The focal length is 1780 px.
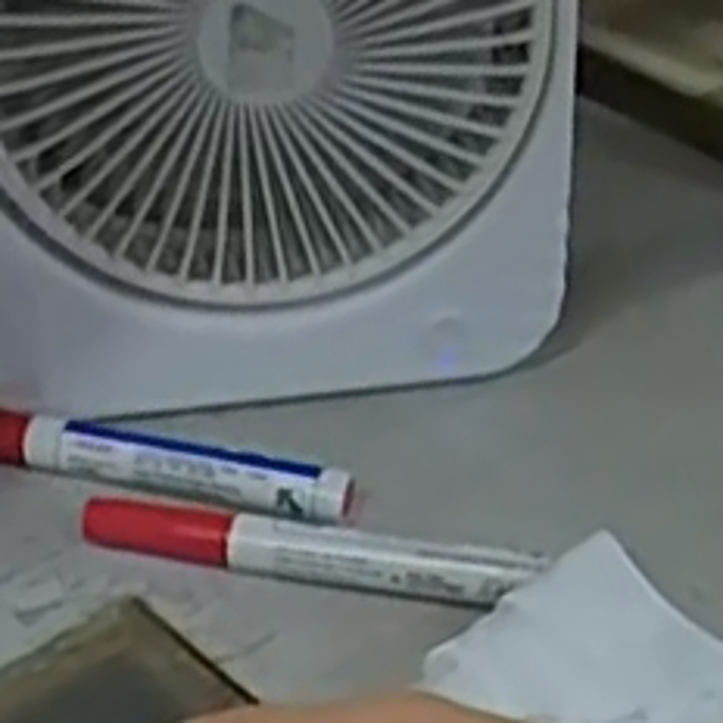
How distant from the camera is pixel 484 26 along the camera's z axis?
535 mm

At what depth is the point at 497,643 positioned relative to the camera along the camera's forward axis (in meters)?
0.449

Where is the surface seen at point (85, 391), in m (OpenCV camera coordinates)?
(-0.085, 0.009, 0.563)

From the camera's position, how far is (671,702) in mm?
458

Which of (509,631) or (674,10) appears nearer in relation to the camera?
(509,631)

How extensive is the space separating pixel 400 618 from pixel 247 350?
0.384ft

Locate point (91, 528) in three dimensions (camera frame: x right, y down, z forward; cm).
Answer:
(-7.7, 4.8, 52.0)

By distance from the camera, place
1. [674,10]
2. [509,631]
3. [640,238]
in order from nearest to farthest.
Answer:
[509,631] → [640,238] → [674,10]

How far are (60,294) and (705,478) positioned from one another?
0.205m

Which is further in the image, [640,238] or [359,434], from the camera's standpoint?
[640,238]

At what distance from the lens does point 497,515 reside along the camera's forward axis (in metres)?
0.544

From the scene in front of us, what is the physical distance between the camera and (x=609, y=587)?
483 millimetres

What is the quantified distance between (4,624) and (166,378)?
106 millimetres

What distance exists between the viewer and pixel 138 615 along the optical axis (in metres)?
0.496

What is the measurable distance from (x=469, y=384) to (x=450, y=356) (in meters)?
0.013

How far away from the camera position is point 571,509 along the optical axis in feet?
1.781

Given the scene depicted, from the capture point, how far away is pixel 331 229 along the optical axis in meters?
0.556

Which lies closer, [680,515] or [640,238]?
[680,515]

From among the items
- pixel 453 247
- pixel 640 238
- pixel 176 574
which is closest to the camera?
pixel 176 574

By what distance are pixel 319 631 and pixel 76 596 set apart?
2.71 inches

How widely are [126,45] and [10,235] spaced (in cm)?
6.8

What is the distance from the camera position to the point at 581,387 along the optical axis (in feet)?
1.917

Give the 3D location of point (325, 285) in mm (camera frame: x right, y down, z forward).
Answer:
(-11, -24, 561)
